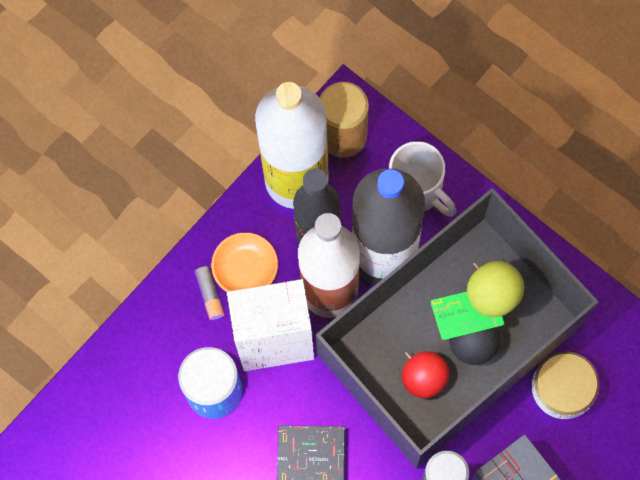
The bowl at [244, 262] appears at a camera distance of 2.1 m.
The image puts the bottle at [291, 139] at a depth of 1.9 m.
The camera's distance to point [194, 203] comes out to 2.8 m.
The z-distance from the camera to the can at [210, 382] is 1.9 m.
The vector from the bowl at [244, 262] to the bottle at [291, 139] has a length of 0.3 m.
Point [203, 295] has a depth from the camera of 2.1 m.
